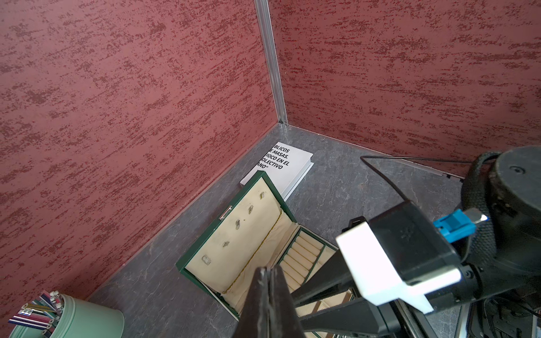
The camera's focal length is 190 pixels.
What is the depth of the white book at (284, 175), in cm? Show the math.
Real size ≈ 16.0 cm
Endpoints: (262, 158), (297, 185)
Apparent size = √((297 - 262)² + (185 - 158)²) = 44 px
Depth = focal length × real size / apparent size = 190 × 16.0 / 44 = 69.1 cm
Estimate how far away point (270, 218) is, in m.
0.452
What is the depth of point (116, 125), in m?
0.475
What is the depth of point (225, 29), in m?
0.605
